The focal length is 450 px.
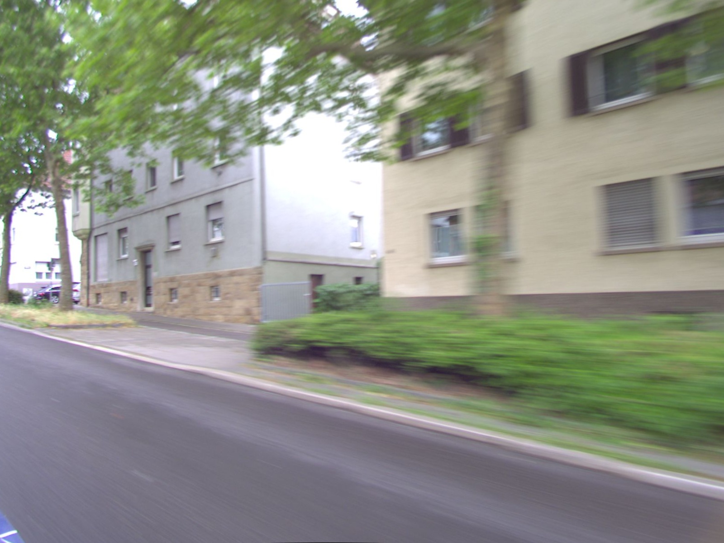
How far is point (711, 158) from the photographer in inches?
352

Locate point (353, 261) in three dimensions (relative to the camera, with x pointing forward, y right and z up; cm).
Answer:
(2141, -47, 47)

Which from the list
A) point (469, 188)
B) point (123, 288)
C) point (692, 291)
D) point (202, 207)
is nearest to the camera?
point (692, 291)

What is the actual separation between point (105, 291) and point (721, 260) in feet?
86.8

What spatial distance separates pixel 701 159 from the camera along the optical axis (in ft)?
29.6

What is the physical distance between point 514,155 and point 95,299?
26.7m

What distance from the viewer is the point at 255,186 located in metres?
17.0

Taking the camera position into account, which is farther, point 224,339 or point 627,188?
point 224,339

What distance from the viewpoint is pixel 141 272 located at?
2243 centimetres

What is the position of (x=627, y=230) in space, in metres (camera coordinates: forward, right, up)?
(9.78, 5.46, 0.84)

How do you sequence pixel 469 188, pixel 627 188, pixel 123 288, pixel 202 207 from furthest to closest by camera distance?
1. pixel 123 288
2. pixel 202 207
3. pixel 469 188
4. pixel 627 188

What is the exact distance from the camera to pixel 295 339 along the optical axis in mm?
13265

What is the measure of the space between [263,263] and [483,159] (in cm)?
1224

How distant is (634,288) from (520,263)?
2.30 meters

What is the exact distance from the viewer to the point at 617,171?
983 cm

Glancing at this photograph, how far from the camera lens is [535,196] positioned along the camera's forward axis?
10.8 metres

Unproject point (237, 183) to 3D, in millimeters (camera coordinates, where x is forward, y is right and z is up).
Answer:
(17451, -4912, 3345)

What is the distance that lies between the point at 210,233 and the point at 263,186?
366 cm

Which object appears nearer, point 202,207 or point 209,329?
point 209,329

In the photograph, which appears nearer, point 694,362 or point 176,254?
point 694,362

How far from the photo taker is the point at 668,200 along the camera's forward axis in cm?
930

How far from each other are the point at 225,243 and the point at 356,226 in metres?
6.71

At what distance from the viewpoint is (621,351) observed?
14.1ft
